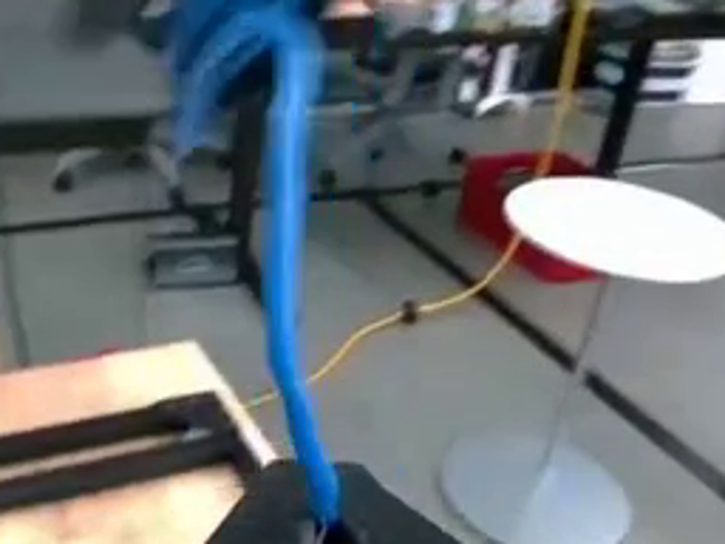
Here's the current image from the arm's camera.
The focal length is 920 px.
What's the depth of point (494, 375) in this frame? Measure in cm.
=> approximately 241.3 cm
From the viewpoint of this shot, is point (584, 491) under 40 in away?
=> no
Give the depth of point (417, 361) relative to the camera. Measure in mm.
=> approximately 2410 mm
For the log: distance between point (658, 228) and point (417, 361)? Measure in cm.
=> approximately 87.3 cm
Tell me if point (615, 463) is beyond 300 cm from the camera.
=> no
